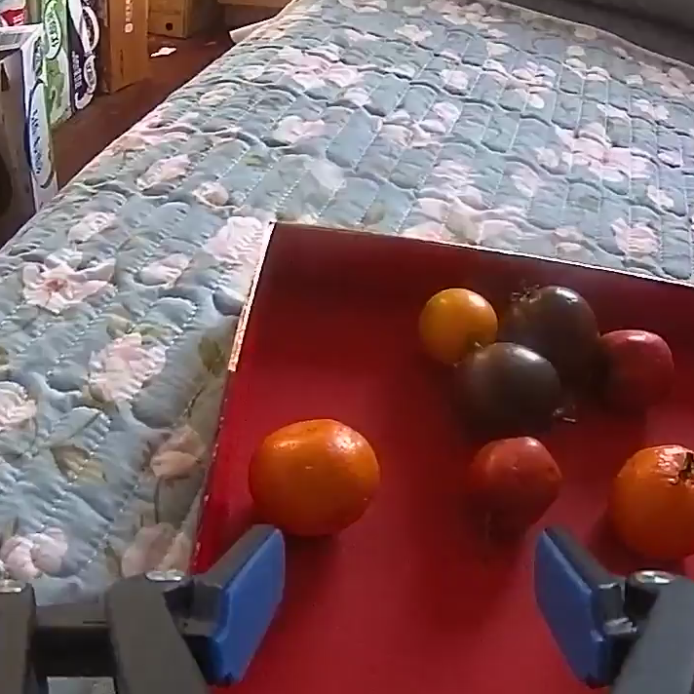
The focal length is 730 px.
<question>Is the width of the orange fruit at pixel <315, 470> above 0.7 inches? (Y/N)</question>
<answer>Y.</answer>
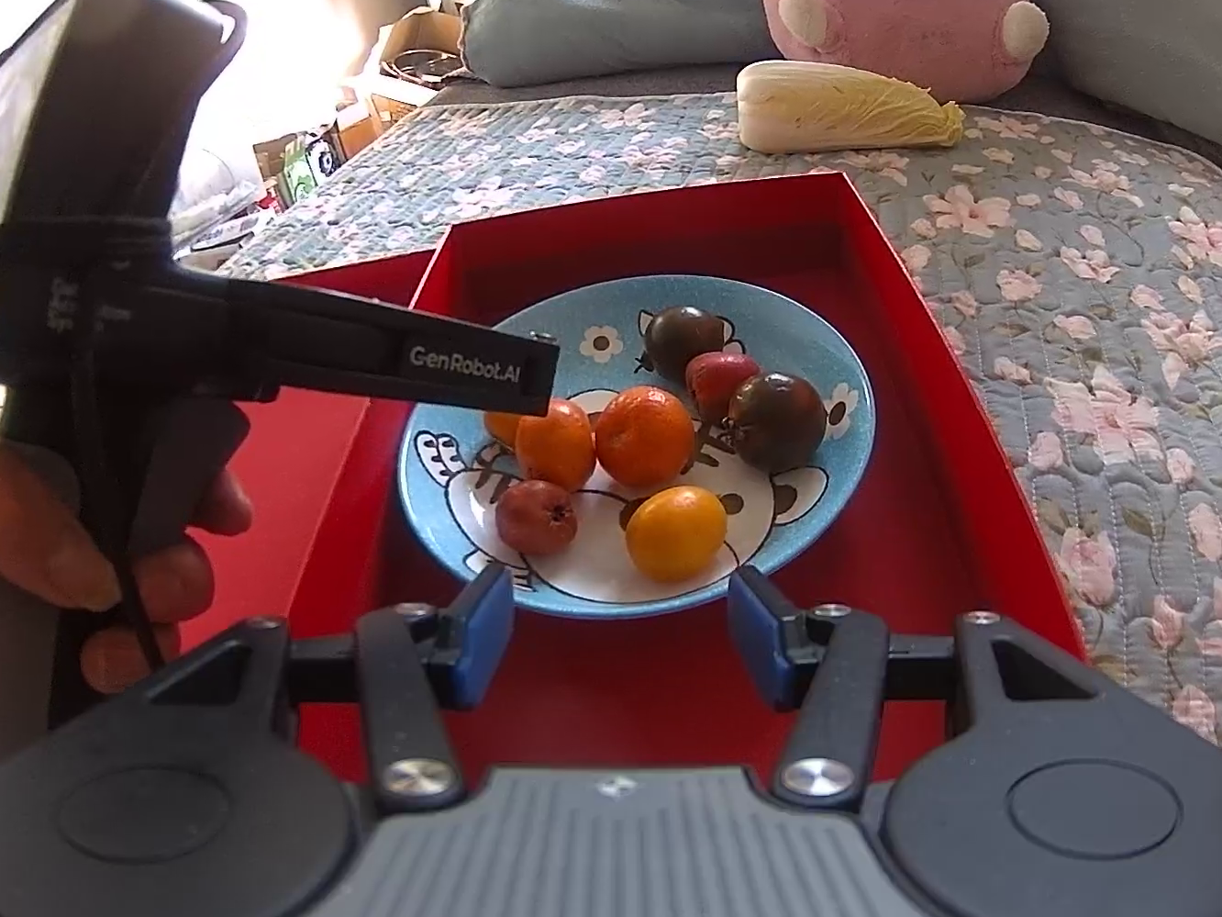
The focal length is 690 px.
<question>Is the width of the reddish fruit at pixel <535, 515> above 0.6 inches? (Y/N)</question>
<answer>Y.</answer>
